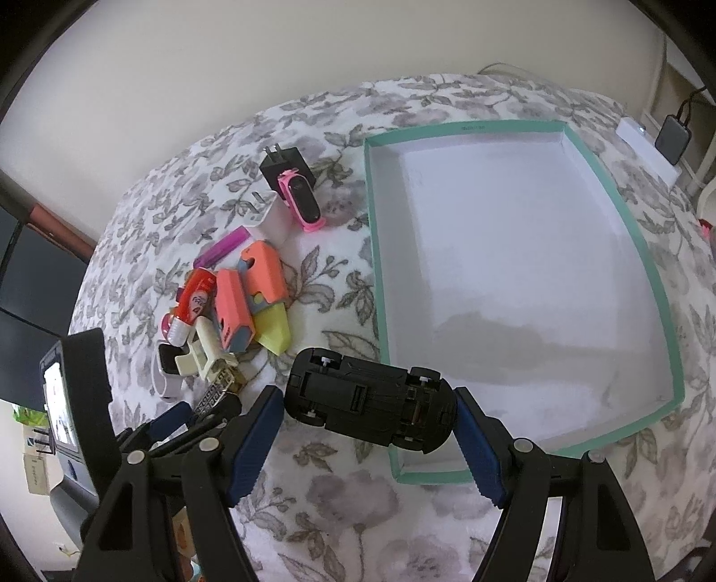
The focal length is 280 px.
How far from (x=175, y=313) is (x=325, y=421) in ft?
0.636

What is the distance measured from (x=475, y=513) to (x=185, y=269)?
1.274 ft

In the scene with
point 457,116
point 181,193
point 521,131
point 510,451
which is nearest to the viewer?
point 510,451

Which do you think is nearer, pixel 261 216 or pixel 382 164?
pixel 261 216

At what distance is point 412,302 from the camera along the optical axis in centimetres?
20.0

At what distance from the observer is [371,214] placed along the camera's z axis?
209mm

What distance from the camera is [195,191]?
360mm

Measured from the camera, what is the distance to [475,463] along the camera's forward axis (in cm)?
7.9

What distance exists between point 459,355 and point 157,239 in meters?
0.465

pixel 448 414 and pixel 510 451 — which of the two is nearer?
pixel 510 451

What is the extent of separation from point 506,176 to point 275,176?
22.9 cm

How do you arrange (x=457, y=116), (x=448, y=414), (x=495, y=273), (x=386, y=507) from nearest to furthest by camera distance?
(x=448, y=414) < (x=386, y=507) < (x=495, y=273) < (x=457, y=116)

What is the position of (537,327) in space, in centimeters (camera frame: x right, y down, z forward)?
(12.4, 0.9, 16.8)

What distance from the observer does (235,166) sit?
0.344 metres

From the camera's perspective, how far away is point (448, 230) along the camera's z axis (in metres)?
0.211

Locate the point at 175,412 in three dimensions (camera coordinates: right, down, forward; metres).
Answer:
(-0.172, 0.088, 0.199)

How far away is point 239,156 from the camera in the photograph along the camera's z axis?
0.353 m

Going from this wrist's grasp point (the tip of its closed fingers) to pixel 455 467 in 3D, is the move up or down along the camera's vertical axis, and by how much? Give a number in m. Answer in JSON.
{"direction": "down", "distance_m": 0.063}

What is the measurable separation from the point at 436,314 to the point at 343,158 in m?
0.212

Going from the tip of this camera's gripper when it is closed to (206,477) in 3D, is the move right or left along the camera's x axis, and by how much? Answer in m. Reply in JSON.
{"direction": "left", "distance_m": 0.042}

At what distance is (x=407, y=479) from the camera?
0.139 m

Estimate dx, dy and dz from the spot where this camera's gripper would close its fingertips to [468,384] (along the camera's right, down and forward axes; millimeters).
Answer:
(70, 9, 42)

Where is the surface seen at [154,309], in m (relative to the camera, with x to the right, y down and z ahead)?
(-0.280, -0.009, 0.292)

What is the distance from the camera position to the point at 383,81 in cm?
33.0

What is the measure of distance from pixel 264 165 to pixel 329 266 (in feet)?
0.428

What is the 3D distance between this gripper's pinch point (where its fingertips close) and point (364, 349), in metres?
0.073

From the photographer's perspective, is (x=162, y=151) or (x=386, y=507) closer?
(x=386, y=507)
